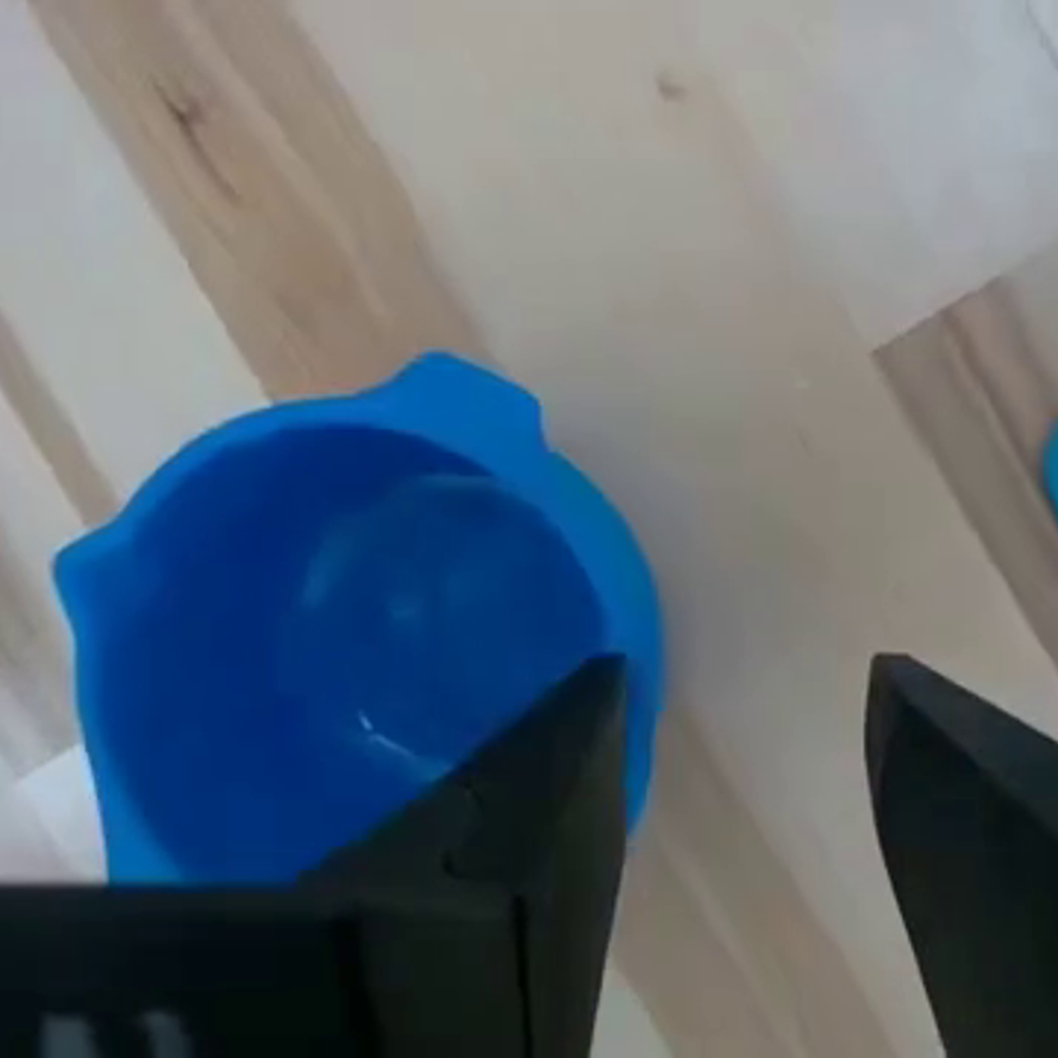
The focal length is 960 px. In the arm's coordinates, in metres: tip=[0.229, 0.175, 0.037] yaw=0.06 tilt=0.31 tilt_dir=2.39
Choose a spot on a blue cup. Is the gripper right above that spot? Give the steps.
Blue cup: at (330, 677)
Spot straight below the gripper: (788, 609)
Offset right in the image ≈ -0.071 m
Offset up in the image ≈ -0.011 m
Image right, in the arm's axes = (cos(yaw), sin(yaw)) = (cos(0.06), sin(0.06)) = (0.998, 0.060)
Image up, in the arm's axes = (-sin(yaw), cos(yaw)) = (-0.060, 0.998)
Move = offset right · image right + offset up · image up = -0.071 · (0.998, 0.060) + (-0.011) · (-0.060, 0.998) = (-0.070, -0.015) m
Goal = tip + move = (0.229, 0.175) + (-0.070, -0.015) = (0.159, 0.160) m
Distance to move = √((-0.070)² + (-0.015)²) = 0.072 m
Lined up (within 0.02 m)? 0.072 ≥ 0.02, so no
